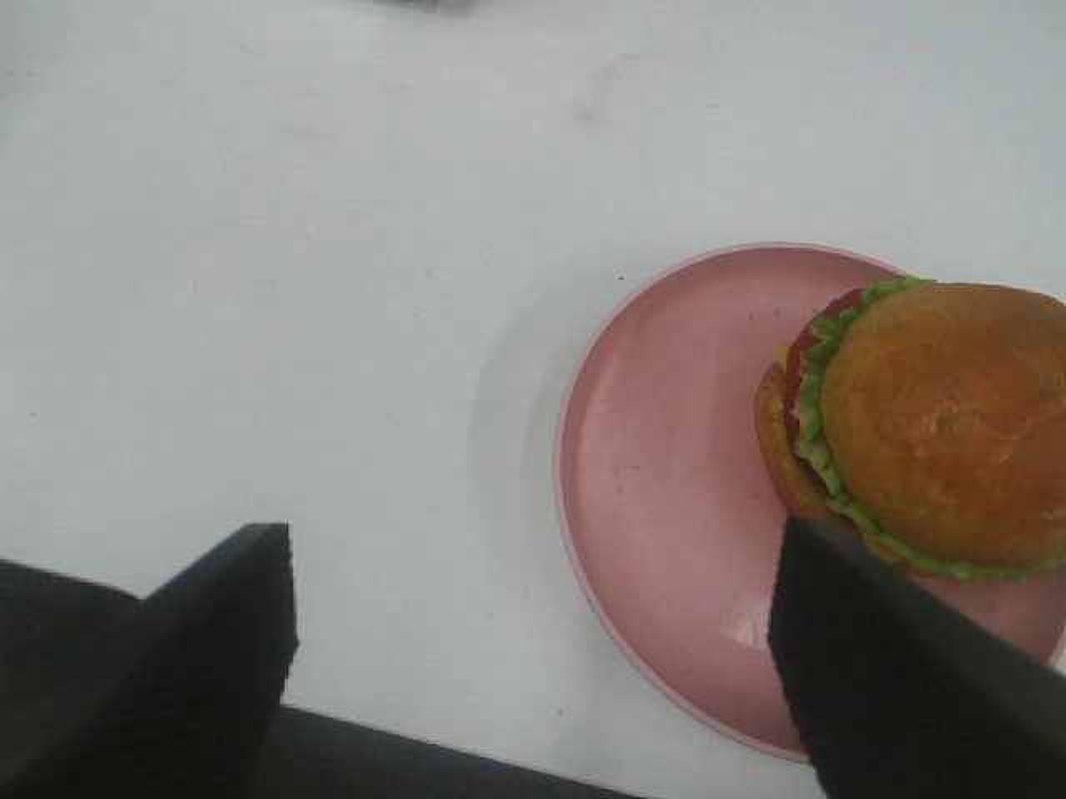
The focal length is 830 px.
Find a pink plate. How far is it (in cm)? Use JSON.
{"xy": [667, 516], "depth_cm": 33.8}
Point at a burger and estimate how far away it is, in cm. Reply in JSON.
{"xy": [925, 435], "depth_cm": 26.0}
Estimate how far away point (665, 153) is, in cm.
42.2
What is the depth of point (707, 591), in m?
0.327
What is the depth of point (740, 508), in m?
0.342
